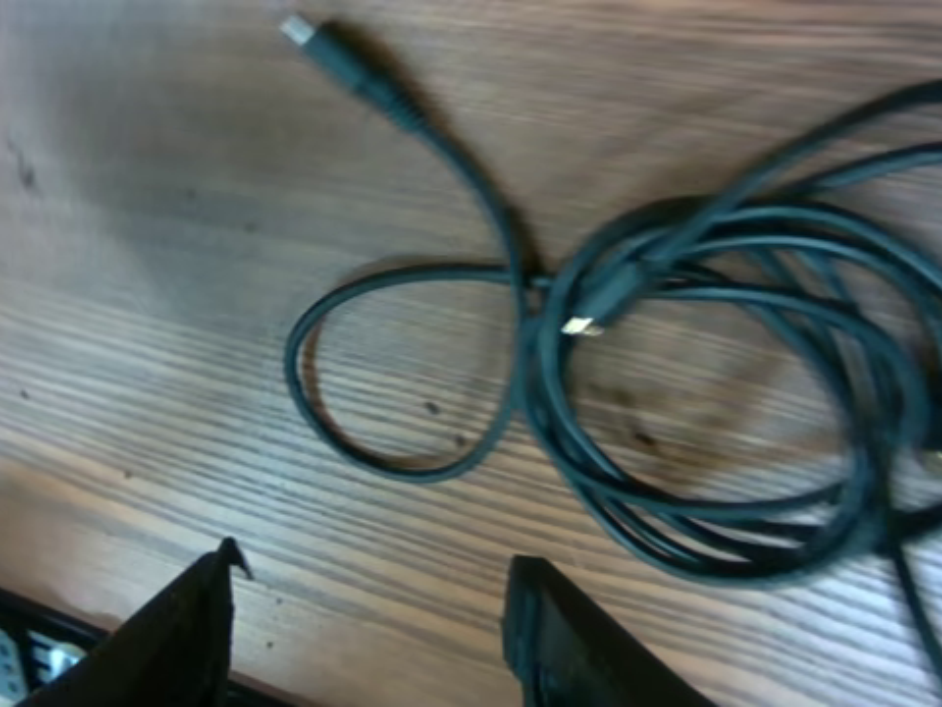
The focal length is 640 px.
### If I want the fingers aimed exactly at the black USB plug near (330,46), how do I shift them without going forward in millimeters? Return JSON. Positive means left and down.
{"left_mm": 16, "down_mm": -76}

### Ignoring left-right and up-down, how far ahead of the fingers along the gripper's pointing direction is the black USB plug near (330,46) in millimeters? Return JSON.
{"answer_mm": 157}

